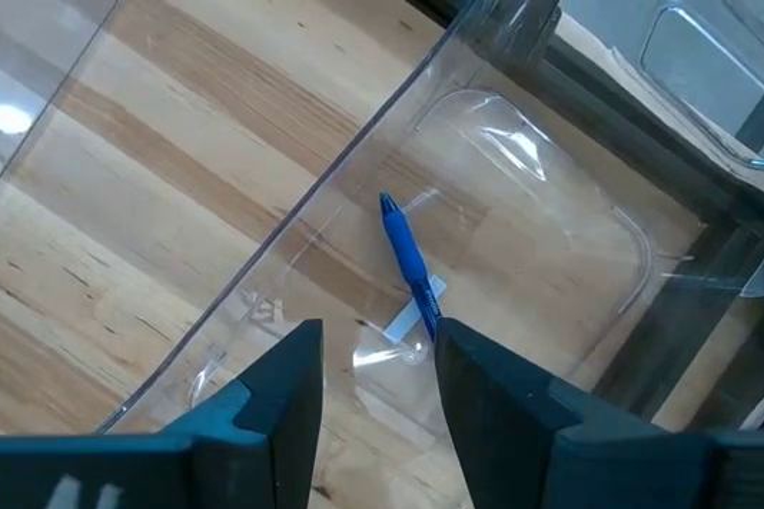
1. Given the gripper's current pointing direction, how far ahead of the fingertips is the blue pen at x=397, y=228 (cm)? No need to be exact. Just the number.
12
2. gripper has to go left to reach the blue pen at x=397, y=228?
no
